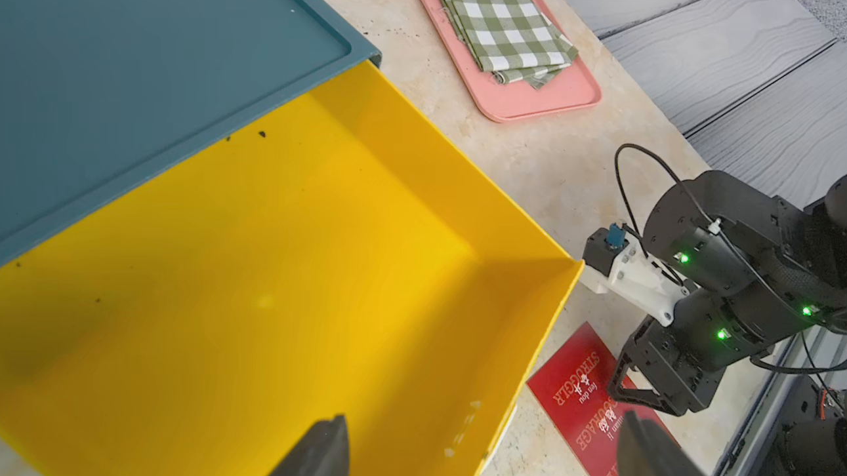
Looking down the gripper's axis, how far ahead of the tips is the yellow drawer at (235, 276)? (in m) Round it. ~0.12 metres.
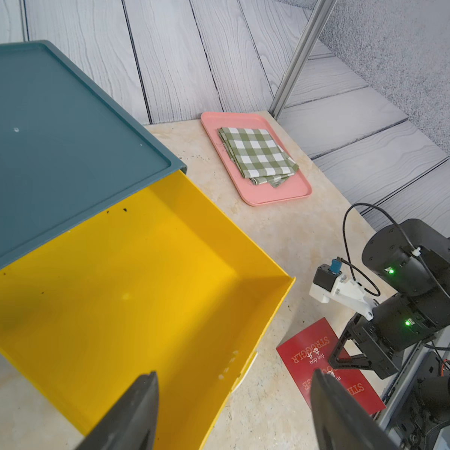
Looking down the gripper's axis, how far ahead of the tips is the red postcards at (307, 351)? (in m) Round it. ~0.22 metres.
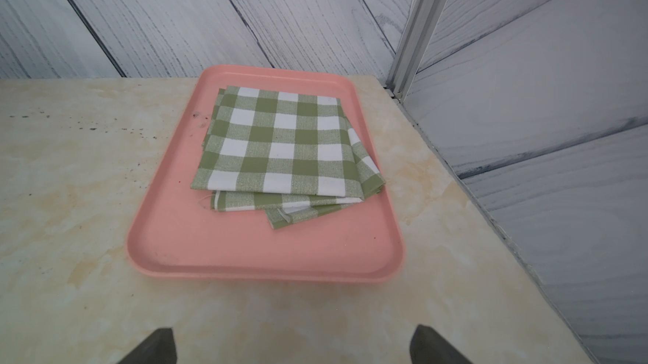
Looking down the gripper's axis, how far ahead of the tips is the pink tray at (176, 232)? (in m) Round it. ~0.10 metres.
